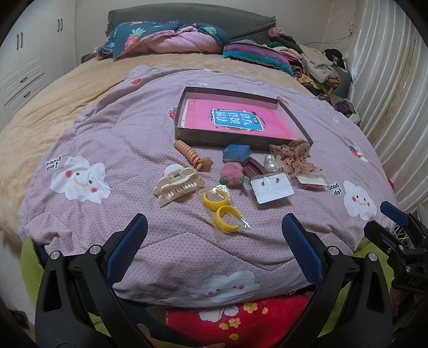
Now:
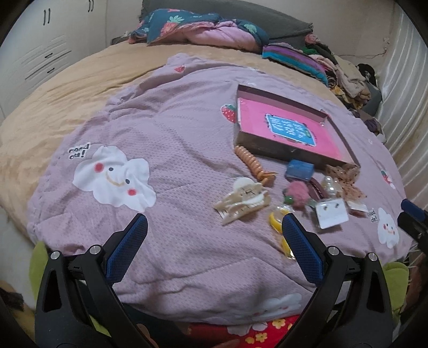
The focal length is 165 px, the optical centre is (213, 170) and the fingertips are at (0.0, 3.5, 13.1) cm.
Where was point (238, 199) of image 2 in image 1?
[168, 182]
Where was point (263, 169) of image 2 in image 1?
[198, 157]
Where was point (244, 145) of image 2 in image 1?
[182, 138]
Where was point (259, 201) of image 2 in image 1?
[187, 182]
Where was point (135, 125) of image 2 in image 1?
[96, 136]
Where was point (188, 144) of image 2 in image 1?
[134, 145]
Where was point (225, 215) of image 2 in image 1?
[159, 197]
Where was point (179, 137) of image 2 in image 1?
[128, 141]
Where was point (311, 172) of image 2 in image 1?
[247, 153]
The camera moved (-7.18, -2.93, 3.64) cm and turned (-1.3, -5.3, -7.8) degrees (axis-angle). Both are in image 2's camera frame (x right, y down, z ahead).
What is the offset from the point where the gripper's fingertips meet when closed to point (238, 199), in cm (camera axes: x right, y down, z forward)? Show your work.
Same point in image 1: (168, 182)
Lens distortion: small
Corrected for the turn = (168, 182) rotated by (1.3, 5.3, 7.8) degrees = (183, 173)
Shift in x = 183 - 238 = -55 px
Pixels from centre = 183 - 213 = -30 px
Depth = (focal length × move right - pixels from centre × move ahead) / shift = (165 × (-7.18) - (-30) × 3.64) / (-55) = (-1184.7 - (-109.2)) / (-55) = -1075.5 / (-55) = 19.6 cm
Right of the camera = (x - centre x) × depth / focal length = (238 - 213) × 19.6 / 165 = 3.0 cm
Down from the camera = (y - centre y) × depth / focal length = (199 - 170) × 19.6 / 165 = 3.4 cm
Offset = (right, down, depth) - fingertips = (3.0, 3.4, 19.6) - (0.0, 3.5, 13.1) = (3.0, -0.1, 6.5) cm
Would the fingertips close on that exact spot? no
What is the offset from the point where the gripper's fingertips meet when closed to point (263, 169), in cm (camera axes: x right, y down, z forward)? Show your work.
Same point in image 1: (198, 157)
Lens distortion: small
Corrected for the turn = (198, 157) rotated by (1.3, 5.3, 7.8) degrees = (215, 152)
Shift in x = 215 - 263 = -48 px
Pixels from centre = 215 - 213 = 2 px
Depth = (focal length × move right - pixels from centre × move ahead) / shift = (165 × (-7.18) - 2 × 3.64) / (-48) = (-1184.7 - 7.28) / (-48) = -1191.98 / (-48) = 24.8 cm
Right of the camera ≈ 7.8 cm
Down from the camera ≈ -0.1 cm
Offset = (right, down, depth) - fingertips = (7.8, -0.1, 24.8) - (0.0, 3.5, 13.1) = (7.8, -3.6, 11.7) cm
Would the fingertips close on that exact spot? no
